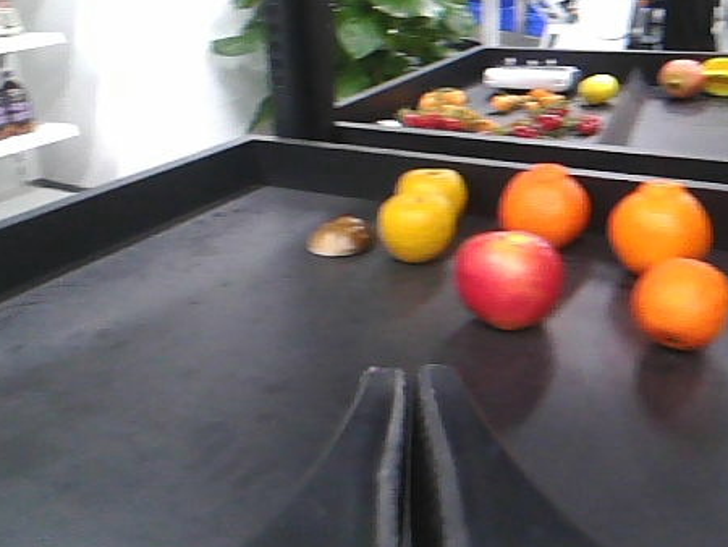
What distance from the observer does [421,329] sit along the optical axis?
0.75m

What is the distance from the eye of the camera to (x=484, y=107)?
1.55 m

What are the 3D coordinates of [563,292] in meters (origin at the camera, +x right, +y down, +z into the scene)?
(0.202, 0.019, 0.804)

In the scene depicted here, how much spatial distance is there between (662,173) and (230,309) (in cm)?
55.3

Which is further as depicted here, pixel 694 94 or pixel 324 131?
pixel 694 94

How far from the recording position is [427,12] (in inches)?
94.89

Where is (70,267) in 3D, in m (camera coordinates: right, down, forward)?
(-0.330, -0.007, 0.927)

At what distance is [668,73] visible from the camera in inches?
58.72

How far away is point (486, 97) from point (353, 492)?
1.60 metres

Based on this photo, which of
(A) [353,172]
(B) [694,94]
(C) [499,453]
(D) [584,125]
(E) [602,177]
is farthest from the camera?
(B) [694,94]

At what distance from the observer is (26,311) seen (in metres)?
0.83

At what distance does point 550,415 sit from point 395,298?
24.3 cm

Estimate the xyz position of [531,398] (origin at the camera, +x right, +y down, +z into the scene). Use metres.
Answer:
(0.132, 0.099, 0.633)

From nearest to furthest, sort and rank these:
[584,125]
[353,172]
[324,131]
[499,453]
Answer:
[499,453]
[353,172]
[324,131]
[584,125]

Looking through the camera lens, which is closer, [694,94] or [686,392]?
[686,392]

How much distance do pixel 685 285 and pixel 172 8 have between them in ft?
7.62

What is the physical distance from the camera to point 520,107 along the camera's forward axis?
150.8cm

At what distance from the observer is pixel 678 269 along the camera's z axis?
66.8 centimetres

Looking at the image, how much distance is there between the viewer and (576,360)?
2.237ft

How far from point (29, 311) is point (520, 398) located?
50.3 cm

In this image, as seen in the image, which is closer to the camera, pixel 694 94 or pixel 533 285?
pixel 533 285

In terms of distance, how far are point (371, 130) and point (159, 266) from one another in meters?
0.41

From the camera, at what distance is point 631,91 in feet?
4.74
